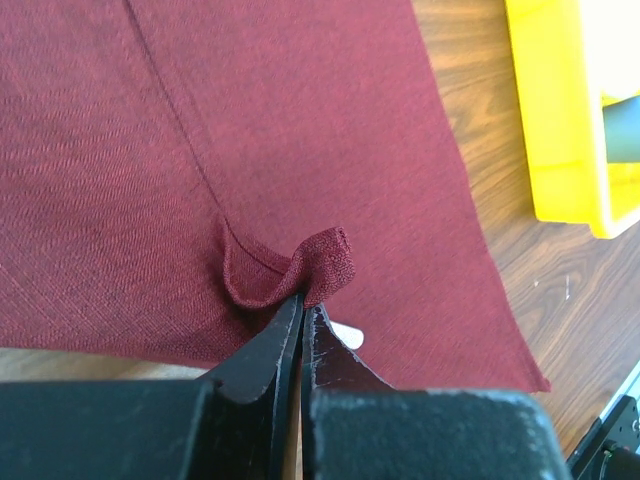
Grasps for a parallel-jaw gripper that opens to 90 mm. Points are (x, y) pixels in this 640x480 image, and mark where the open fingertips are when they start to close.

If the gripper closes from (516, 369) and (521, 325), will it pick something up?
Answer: No

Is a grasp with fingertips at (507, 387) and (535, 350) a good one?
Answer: Yes

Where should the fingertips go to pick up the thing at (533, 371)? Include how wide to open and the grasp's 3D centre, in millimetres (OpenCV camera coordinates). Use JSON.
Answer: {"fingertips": [[510, 362], [527, 336]], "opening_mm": 33, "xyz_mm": [169, 93, 340]}

